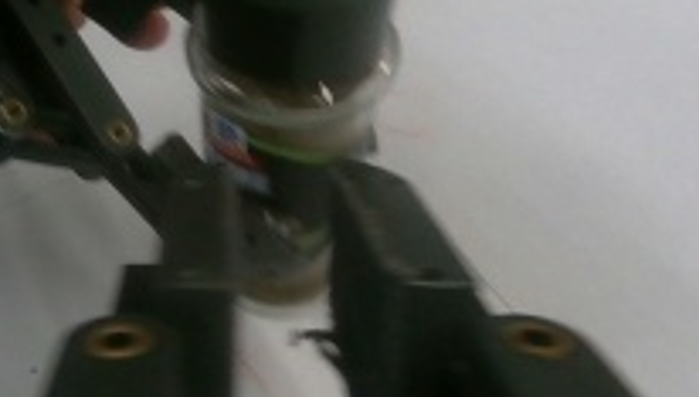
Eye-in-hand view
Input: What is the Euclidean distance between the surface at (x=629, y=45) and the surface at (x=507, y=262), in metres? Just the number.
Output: 0.137
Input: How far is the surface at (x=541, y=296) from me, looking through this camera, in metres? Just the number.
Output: 0.283
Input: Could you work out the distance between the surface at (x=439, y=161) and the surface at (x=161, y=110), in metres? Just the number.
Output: 0.127
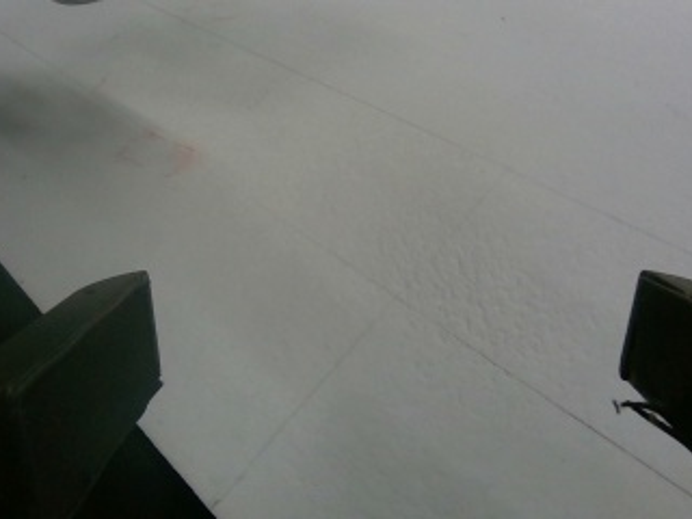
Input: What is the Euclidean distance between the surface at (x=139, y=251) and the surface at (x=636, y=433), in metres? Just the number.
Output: 0.229
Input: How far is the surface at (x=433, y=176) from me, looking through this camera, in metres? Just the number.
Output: 0.241
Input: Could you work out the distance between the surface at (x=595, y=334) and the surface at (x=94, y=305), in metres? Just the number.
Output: 0.181
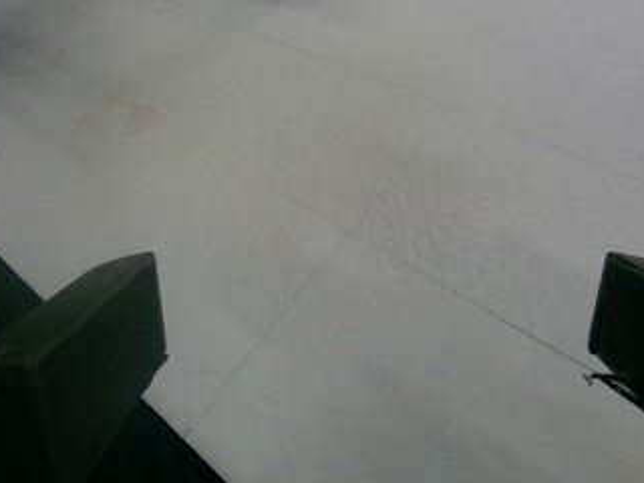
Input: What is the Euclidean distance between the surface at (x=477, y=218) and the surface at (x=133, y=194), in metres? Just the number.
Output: 0.177
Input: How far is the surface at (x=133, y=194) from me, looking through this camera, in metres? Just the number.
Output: 0.237
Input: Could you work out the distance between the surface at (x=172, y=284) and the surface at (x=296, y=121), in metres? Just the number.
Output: 0.111
